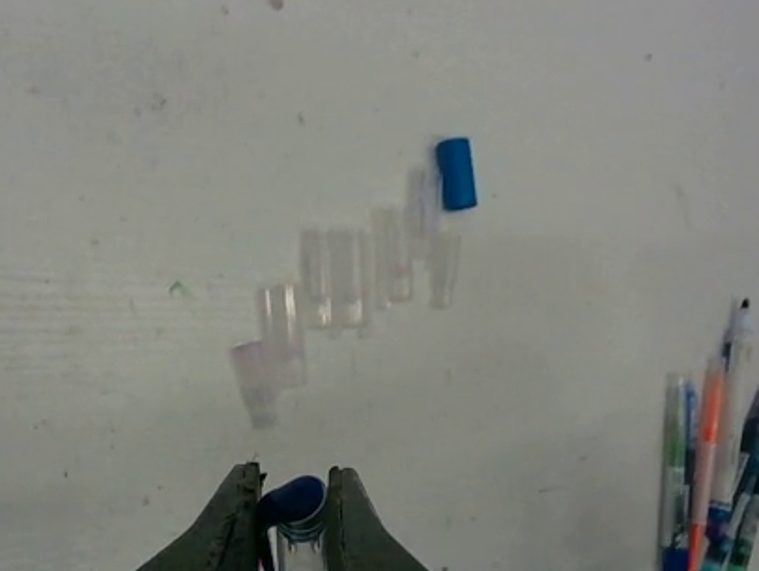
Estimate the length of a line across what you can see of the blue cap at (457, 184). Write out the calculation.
Real size: about 3.2 cm
Endpoints: (451, 139), (462, 210)
Apparent size = sqrt((462 - 451)^2 + (210 - 139)^2) = 72 px
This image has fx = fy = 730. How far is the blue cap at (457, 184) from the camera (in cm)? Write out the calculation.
Depth = focal length * real size / apparent size = 730 * 3.2 / 72 = 32.4 cm
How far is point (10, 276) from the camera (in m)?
0.236
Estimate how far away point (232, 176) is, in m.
0.280
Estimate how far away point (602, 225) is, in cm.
39.4
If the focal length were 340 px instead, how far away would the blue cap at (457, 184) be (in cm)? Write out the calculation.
Depth = focal length * real size / apparent size = 340 * 3.2 / 72 = 15.1 cm
